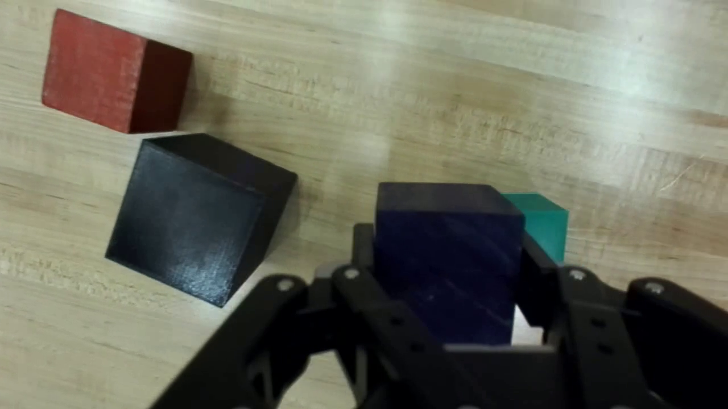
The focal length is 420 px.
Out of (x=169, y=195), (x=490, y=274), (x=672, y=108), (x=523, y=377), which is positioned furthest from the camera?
(x=672, y=108)

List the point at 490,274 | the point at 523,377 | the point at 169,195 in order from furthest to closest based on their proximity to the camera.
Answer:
the point at 169,195 > the point at 490,274 > the point at 523,377

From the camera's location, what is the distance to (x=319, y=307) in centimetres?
11.4

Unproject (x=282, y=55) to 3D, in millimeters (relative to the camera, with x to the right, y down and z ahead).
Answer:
(-49, -90, 250)

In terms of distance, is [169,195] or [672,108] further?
[672,108]

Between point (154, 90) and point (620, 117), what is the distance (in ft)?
0.87

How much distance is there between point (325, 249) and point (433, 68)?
5.15 inches

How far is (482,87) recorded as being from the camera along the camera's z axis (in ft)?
0.81

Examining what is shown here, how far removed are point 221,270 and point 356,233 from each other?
91mm

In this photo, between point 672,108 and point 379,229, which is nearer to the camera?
point 379,229

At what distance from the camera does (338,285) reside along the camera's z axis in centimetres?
11.7

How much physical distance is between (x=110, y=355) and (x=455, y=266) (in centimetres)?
28.1

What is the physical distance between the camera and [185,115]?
0.859 ft

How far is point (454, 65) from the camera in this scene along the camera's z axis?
0.24 meters

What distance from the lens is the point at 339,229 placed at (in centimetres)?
26.9

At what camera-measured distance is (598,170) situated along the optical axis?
9.92 inches

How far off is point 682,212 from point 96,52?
33.9 centimetres

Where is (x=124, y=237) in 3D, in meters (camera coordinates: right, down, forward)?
(-0.119, 0.016, 0.207)

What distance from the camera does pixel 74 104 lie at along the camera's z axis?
0.701 feet

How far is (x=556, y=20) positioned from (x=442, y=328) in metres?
0.19

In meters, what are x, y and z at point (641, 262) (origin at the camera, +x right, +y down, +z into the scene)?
(0.174, 0.036, 0.262)

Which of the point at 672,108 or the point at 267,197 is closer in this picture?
the point at 267,197

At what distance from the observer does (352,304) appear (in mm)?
105
